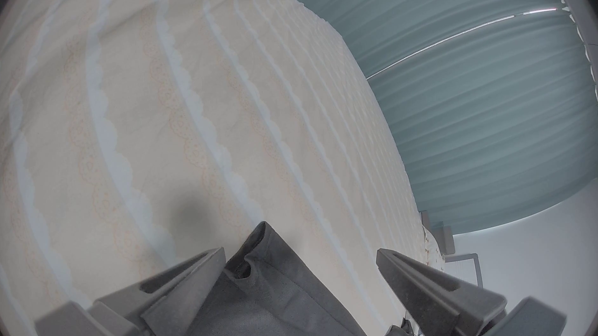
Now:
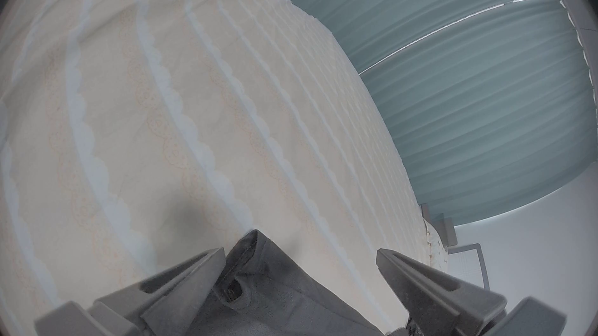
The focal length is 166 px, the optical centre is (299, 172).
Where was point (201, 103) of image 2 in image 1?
[219, 106]
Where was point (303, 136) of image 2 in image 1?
[312, 141]
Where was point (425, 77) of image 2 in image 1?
[431, 85]
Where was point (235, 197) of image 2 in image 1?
[249, 197]
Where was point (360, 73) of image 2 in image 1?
[367, 78]
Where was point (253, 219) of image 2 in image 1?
[264, 217]
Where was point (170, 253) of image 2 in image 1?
[188, 246]
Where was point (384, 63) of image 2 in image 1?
[392, 69]
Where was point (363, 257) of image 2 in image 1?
[361, 259]
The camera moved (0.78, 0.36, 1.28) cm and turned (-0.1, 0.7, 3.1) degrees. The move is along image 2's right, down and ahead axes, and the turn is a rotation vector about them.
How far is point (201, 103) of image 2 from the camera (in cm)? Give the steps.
In image 1: (219, 106)
Lens distortion: too large to triangulate
Depth by eye ≈ 13.5 cm
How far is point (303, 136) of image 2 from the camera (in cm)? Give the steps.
In image 1: (312, 141)
Lens distortion: small
With the camera's turn undone = (312, 141) rotated by (0.1, -0.7, -3.1) degrees = (308, 140)
Shift in x = 308 − 303 = 5 px, too small to triangulate
Depth by eye ≈ 24.0 cm
